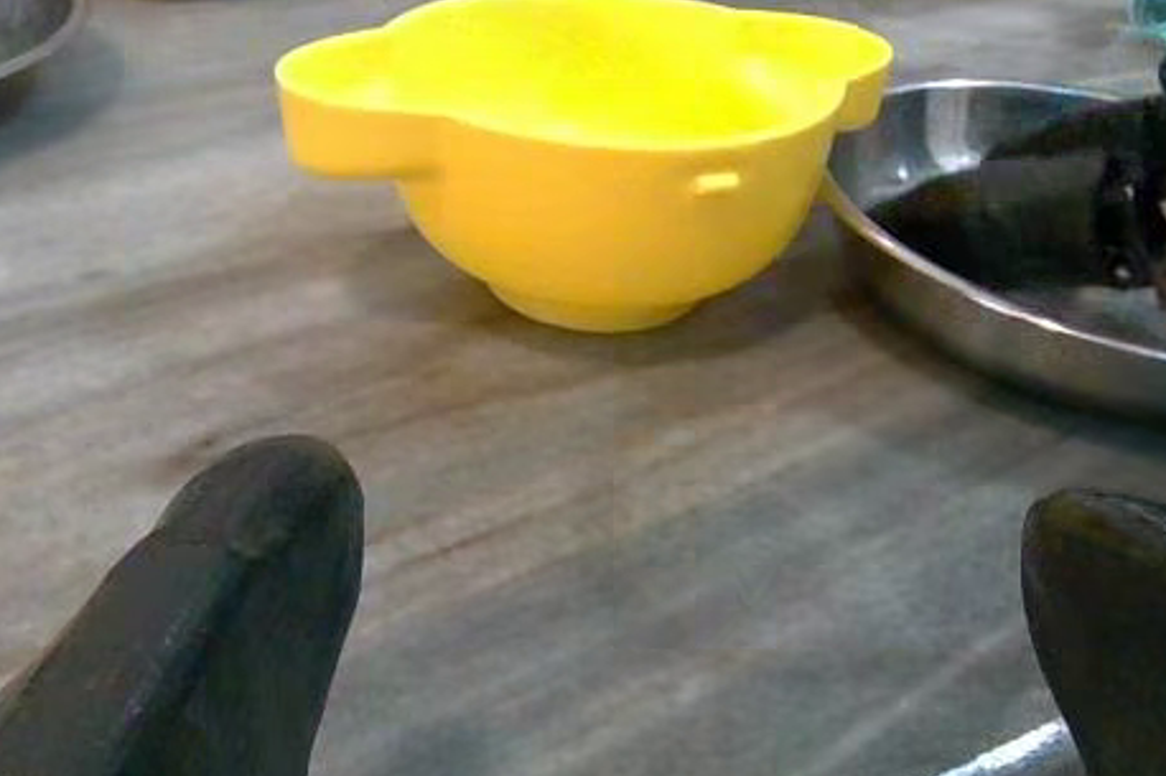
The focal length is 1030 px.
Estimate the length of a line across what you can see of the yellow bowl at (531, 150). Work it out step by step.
True size ≈ 11.4 cm
Edge pixels: (281, 116), (819, 190)
Size in the image = √((819 - 281)² + (190 - 116)²) = 543 px
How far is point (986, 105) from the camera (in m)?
0.311
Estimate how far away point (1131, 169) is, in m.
0.221
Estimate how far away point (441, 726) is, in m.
0.159
